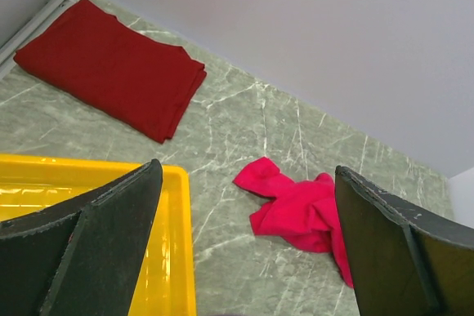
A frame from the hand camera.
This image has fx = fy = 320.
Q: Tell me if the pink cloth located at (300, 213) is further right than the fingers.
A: yes
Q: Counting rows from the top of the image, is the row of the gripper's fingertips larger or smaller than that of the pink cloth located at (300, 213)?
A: smaller
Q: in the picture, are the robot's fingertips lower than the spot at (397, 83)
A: yes
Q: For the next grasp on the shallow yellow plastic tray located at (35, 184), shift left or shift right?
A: left
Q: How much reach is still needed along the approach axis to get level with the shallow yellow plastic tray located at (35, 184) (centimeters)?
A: 13.4 centimeters
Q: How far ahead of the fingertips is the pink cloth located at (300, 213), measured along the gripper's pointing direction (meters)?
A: 0.174 meters
